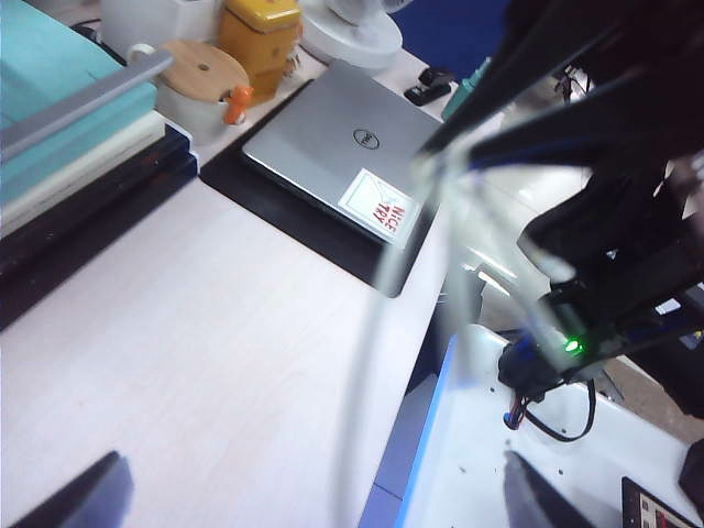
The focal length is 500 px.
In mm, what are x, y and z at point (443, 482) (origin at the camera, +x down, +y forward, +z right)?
(200, 462, 76)

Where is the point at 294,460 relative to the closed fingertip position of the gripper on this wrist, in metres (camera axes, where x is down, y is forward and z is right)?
(0.126, 0.326, -0.047)

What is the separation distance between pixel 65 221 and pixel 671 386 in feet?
4.224

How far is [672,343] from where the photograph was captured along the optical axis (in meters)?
1.174

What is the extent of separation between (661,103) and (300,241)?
456mm

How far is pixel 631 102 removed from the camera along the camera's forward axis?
14.3cm

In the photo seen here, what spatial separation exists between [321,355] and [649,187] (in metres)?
0.957

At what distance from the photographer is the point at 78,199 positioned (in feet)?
1.426

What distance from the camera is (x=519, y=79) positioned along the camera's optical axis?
142mm

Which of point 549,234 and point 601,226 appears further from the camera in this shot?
point 549,234

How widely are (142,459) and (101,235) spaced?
0.661ft

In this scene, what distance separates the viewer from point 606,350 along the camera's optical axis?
18.84 inches

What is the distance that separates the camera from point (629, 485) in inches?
19.15

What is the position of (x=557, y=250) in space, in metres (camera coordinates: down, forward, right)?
(-0.040, 1.305, 0.510)

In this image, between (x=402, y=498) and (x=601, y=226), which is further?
(x=601, y=226)

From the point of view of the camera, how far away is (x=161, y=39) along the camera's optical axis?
0.579m

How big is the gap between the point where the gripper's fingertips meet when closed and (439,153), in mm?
94

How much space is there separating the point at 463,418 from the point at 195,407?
0.869ft

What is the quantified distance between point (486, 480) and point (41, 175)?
1.548 ft

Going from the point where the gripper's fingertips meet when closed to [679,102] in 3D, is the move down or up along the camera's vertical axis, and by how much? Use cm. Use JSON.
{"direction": "up", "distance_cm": 8.4}

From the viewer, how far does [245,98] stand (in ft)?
1.792

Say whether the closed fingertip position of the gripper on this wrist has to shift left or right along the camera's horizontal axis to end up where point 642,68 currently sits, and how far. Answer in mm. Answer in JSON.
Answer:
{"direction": "right", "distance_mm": 99}

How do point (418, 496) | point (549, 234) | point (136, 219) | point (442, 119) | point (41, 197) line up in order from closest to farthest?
point (41, 197), point (418, 496), point (136, 219), point (442, 119), point (549, 234)

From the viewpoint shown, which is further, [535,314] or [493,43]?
[493,43]

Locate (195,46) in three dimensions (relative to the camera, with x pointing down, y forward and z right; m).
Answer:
(-0.251, 0.576, -0.191)

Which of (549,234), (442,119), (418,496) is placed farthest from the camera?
(549,234)

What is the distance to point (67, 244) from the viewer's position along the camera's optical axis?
424mm
